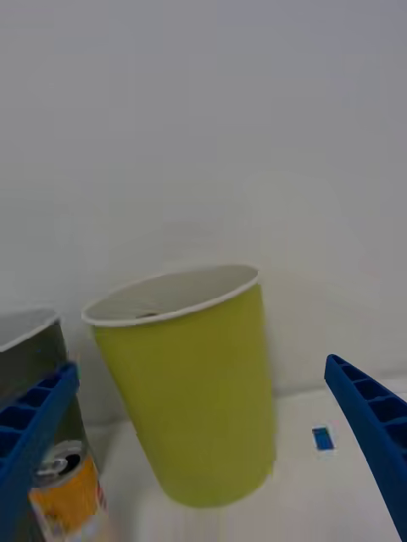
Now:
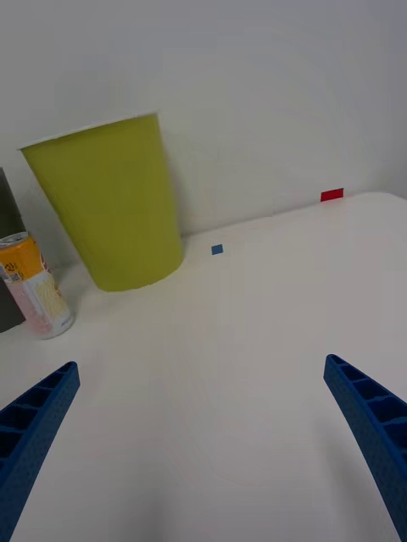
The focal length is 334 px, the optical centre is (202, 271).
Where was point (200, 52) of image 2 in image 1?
[303, 193]
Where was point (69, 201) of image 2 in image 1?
[141, 395]
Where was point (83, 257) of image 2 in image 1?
[148, 453]
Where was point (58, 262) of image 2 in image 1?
[107, 416]
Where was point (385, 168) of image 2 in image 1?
out of view
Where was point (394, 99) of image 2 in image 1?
out of view
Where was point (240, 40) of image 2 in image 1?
[352, 181]
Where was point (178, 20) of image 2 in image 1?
[280, 162]
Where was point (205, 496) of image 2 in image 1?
out of view
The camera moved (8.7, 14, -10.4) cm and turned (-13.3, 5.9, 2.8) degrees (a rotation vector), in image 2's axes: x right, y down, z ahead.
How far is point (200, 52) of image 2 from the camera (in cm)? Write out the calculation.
Same point in image 1: (303, 193)
Lens distortion: too large to triangulate
Depth by eye ≈ 52.9 cm
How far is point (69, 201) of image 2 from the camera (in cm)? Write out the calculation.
Same point in image 1: (141, 395)
Lens distortion: small
With the camera's turn undone = (141, 395) rotated by (13.3, -5.9, -2.8) degrees = (113, 318)
Shift in y = 318 − 201 = 117 px
Pixels from centre = 318 − 271 = 47 px
Depth = (focal length × move down − pixels from centre × move ahead) ÷ shift = (334 × 14 − 47 × (-10.4)) ÷ 117 = (4676 − (-488.8)) ÷ 117 = 5164.8 ÷ 117 = 44.1 cm
